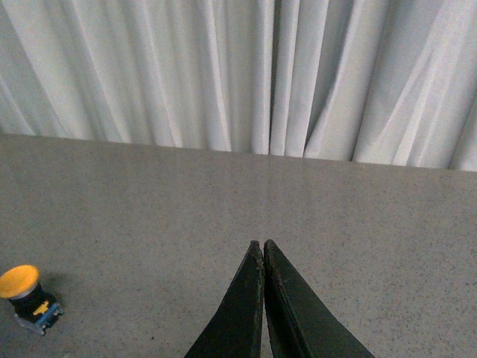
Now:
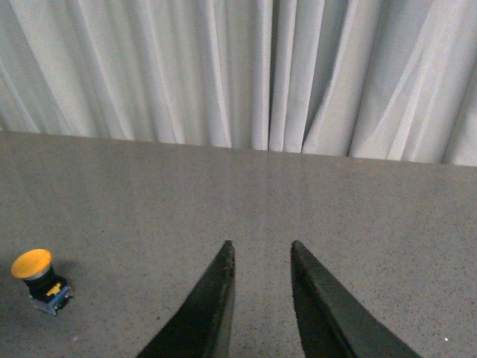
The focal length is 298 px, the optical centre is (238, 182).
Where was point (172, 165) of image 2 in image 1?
[170, 170]
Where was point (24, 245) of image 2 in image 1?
[13, 255]
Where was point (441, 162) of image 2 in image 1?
[448, 168]
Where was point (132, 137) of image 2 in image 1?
[129, 140]
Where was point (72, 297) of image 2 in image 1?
[62, 314]
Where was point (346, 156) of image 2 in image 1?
[350, 161]
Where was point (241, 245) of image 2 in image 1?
[241, 257]
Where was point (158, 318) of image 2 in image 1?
[152, 338]
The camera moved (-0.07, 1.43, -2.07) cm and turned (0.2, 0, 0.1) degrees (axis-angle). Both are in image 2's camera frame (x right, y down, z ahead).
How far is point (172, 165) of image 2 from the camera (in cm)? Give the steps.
In image 1: (170, 170)
Lens distortion: small
Corrected for the turn = (170, 170) rotated by (-0.2, 0, -0.1) degrees = (170, 171)
Disparity in y = 171 − 165 = 6 px, too small to triangulate
Estimated depth ≈ 64.9 cm
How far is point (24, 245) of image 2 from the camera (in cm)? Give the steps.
In image 1: (13, 255)
Lens distortion: small
Corrected for the turn = (13, 255) rotated by (-0.2, 0, -0.1) degrees = (13, 256)
Disparity in x = 13 − 24 = -11 px
Pixels from centre = 13 − 238 = -225 px
Depth = (focal length × move right − pixels from centre × move ahead) / disparity = (298 × (-0.07) − (-225) × (-2.07)) / (-11) = (-20.86 − 465.75) / (-11) = -486.61 / (-11) = 44.2 cm
